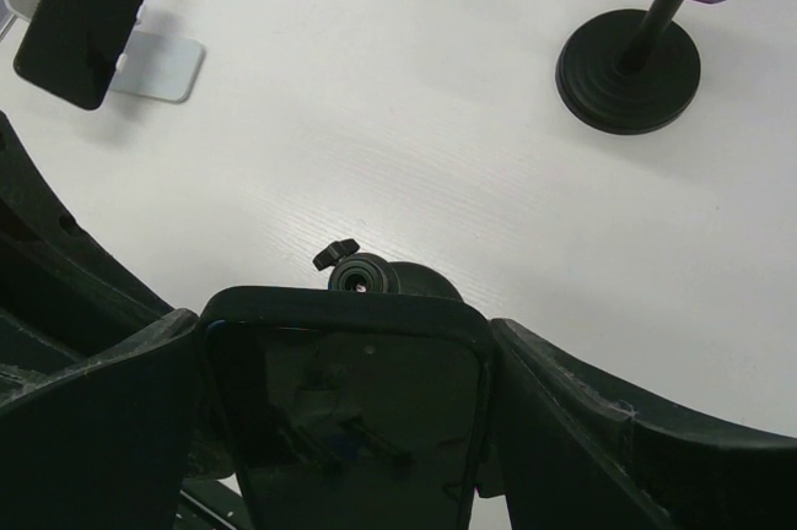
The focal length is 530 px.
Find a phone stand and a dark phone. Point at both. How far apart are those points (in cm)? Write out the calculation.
Phone stand: pixel (630, 59), depth: about 42.0 cm
Dark phone: pixel (84, 20), depth: about 44.8 cm
Gap in the image plane: about 45.4 cm
Depth gap = 44.8 - 42.0 = 2.8 cm
Straight-line distance = sqrt(gap in the image plane^2 + depth gap^2) = sqrt(45.4^2 + 2.8^2) = 45.5 cm
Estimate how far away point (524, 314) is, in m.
0.419
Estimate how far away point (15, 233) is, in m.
0.154
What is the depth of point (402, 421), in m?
0.132
